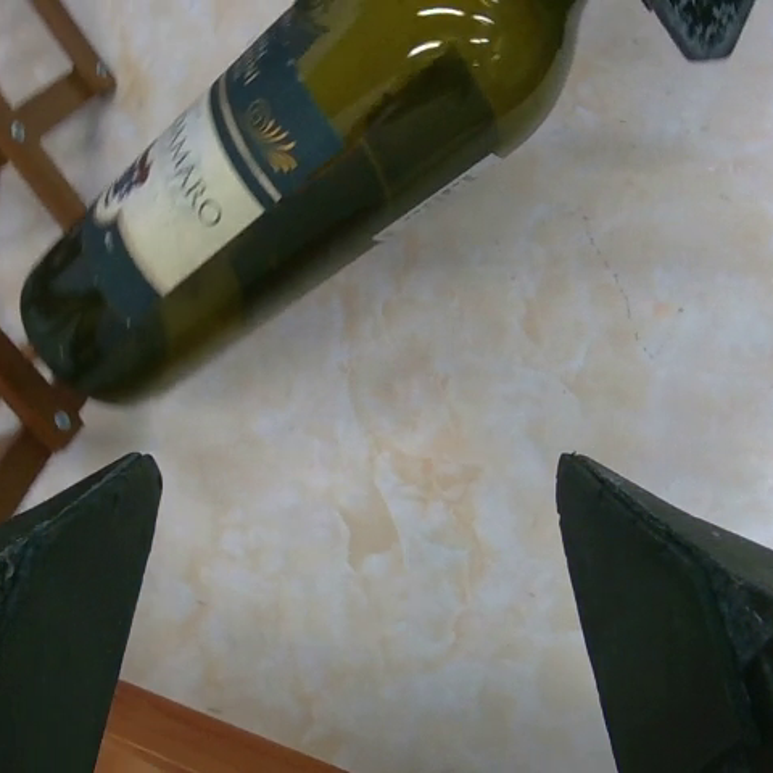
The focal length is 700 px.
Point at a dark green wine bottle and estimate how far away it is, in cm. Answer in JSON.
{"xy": [384, 92], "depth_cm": 19.0}
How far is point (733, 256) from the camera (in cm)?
27.6
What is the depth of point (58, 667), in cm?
10.0
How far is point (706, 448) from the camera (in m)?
0.275
